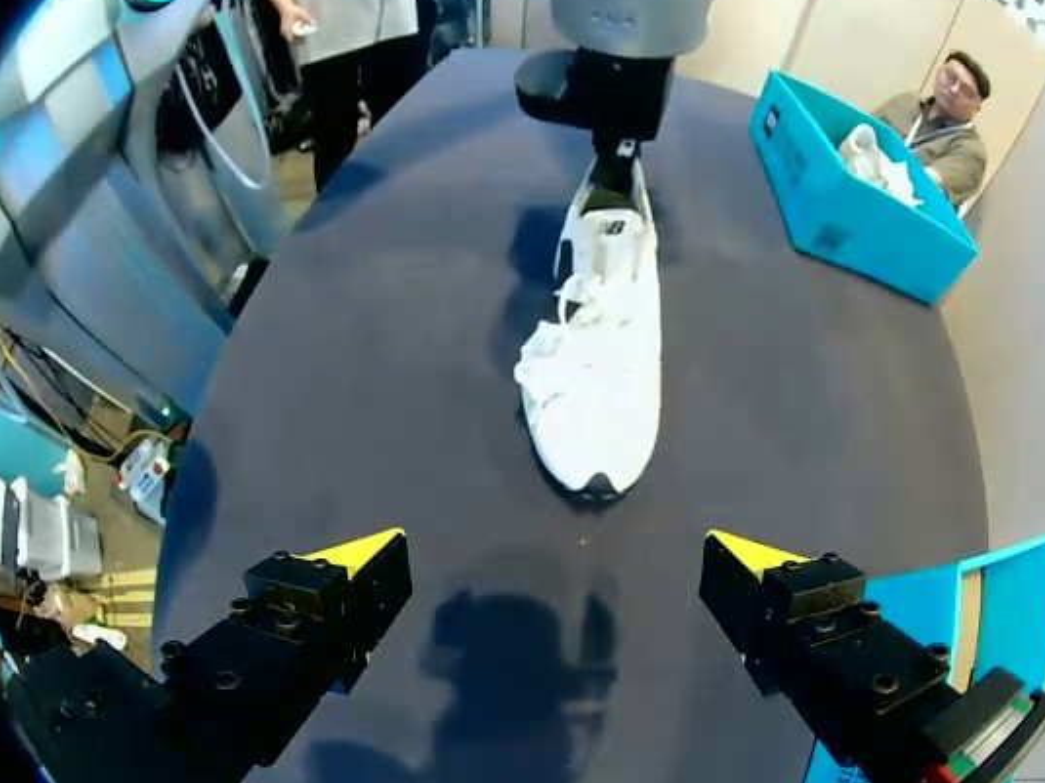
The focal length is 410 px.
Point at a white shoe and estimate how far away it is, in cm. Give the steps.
Location: (588, 371)
Edges: (536, 330), (659, 330)
Size in pixels = 659 - 536 = 123 px
Actual size ≈ 9.2 cm
Distance = focal length × actual size / size in pixels = 410 × 9.2 / 123 = 30.7 cm
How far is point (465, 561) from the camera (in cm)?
28.0
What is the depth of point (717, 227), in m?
0.457
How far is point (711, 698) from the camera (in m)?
0.239
